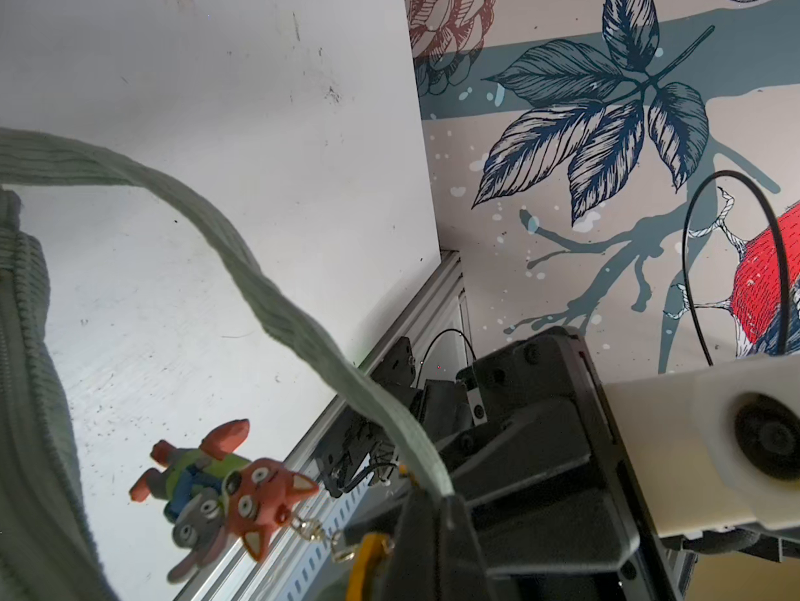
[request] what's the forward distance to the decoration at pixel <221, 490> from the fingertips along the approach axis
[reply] about 27 mm
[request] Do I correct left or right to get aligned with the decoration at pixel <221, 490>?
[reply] left
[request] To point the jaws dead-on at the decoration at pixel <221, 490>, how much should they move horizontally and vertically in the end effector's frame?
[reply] left by 66 mm / down by 29 mm
